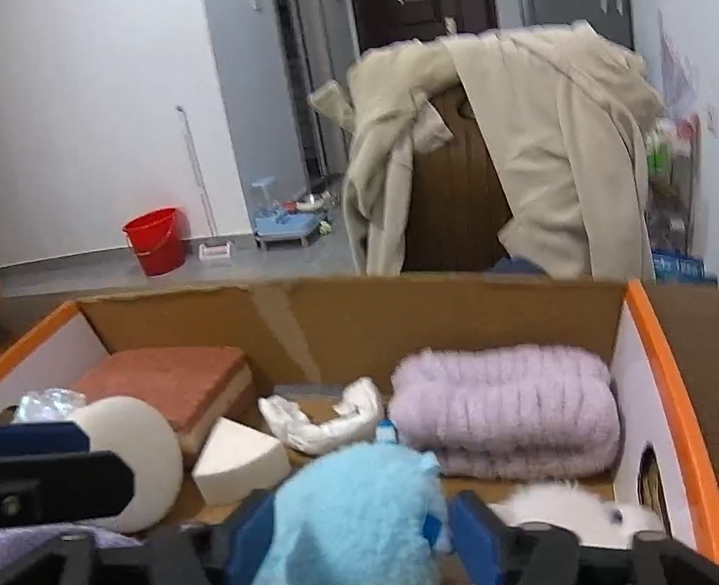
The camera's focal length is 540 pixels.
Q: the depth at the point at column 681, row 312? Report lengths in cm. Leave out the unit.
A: 32
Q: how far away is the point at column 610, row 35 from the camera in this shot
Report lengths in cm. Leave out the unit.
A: 223
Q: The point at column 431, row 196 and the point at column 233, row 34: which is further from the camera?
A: point at column 233, row 34
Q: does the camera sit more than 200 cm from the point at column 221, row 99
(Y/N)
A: Y
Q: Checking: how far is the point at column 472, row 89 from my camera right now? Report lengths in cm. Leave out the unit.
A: 82
